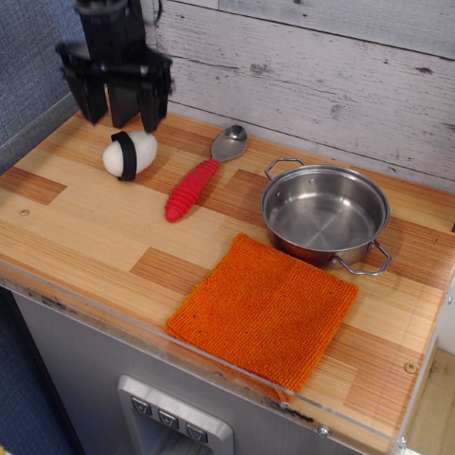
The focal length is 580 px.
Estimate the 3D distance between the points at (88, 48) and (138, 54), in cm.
3.8
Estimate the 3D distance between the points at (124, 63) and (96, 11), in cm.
4.6
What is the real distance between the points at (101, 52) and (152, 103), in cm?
5.4
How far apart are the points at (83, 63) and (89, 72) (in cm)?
1.0
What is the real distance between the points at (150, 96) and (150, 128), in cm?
3.5
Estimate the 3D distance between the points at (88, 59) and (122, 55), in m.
0.030
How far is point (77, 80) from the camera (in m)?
0.468
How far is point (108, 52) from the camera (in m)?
0.441
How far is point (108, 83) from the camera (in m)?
0.473
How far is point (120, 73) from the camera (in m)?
0.468
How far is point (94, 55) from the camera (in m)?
0.448
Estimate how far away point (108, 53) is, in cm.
44.2
